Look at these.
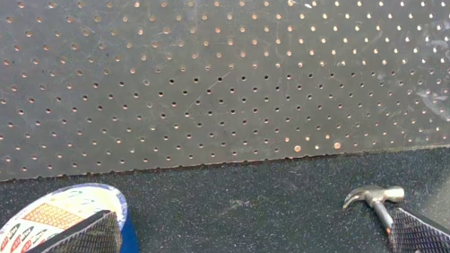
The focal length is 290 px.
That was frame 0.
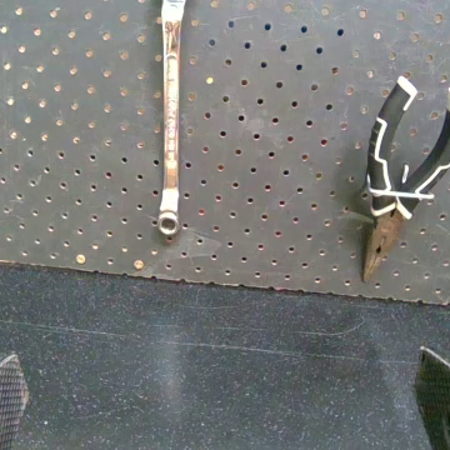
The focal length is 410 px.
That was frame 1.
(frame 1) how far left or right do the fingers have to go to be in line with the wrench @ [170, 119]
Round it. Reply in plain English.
Should be 5cm left.
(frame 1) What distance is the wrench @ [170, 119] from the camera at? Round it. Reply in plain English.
Around 31cm.
